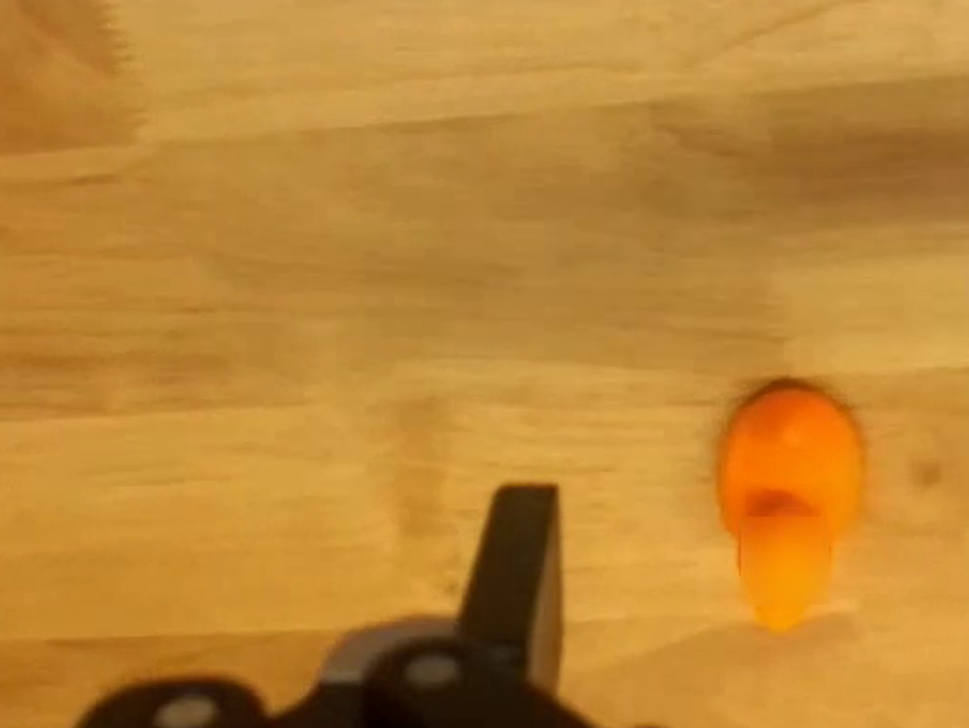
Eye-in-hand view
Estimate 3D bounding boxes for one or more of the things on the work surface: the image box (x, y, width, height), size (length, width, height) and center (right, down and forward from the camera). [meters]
orange toy: [718, 382, 146, 249]; [0.035, 0.035, 0.054]; [0.075, 0.028, 0.333] m

